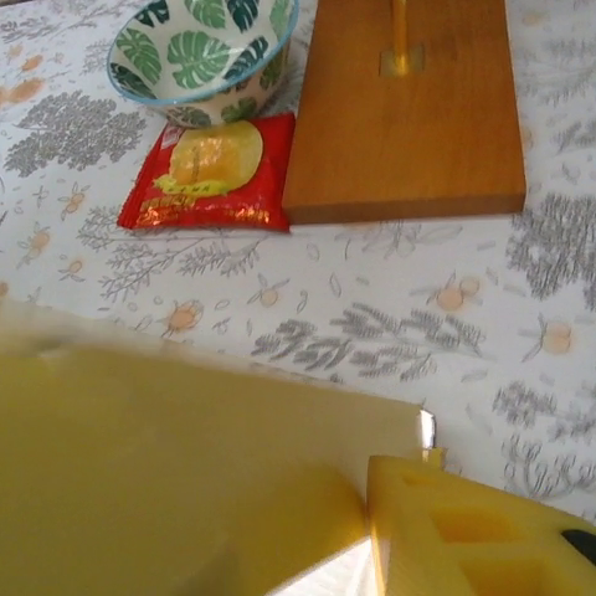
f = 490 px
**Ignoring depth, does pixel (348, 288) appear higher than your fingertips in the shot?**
yes

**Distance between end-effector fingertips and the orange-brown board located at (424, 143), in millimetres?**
206

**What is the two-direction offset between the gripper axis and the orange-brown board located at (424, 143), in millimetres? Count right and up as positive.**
65, 38

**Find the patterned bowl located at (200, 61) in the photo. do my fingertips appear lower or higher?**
lower

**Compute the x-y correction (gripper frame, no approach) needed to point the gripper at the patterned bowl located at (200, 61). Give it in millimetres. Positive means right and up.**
-68, 79

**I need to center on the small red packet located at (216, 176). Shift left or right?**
left

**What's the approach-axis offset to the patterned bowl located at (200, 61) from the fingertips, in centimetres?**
31.0

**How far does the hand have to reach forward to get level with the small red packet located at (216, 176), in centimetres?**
21.6

